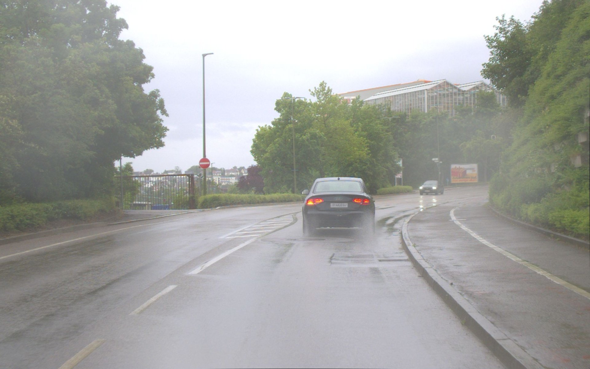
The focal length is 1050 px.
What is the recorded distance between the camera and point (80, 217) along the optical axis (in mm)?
28651

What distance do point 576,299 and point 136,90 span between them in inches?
1002

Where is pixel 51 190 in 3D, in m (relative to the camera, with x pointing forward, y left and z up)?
(30.61, 7.01, -0.27)

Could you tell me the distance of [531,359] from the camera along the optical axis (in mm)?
7724

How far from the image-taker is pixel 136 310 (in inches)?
444

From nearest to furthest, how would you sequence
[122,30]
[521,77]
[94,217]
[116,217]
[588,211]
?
[588,211] → [94,217] → [116,217] → [122,30] → [521,77]

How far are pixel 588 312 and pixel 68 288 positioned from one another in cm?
639

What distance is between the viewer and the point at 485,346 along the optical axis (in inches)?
353

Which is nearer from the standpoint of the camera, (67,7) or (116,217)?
(116,217)

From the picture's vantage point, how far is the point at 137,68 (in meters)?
37.5

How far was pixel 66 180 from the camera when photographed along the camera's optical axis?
3363 cm

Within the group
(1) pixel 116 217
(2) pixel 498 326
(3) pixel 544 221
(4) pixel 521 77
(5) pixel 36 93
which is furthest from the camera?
(4) pixel 521 77

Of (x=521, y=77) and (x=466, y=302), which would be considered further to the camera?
(x=521, y=77)

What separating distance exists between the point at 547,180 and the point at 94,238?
42.8ft

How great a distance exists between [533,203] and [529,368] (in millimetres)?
19287

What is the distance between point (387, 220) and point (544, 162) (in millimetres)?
6764

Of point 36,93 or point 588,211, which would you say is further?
point 36,93

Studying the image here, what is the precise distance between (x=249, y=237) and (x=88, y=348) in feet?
51.2

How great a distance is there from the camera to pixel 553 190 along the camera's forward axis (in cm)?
2591

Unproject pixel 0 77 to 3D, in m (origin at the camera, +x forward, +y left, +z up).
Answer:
(30.04, 8.36, 2.94)

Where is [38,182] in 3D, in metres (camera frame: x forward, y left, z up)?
(29.73, 7.19, -0.04)

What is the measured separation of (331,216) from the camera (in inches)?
960

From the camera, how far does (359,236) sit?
24346 mm
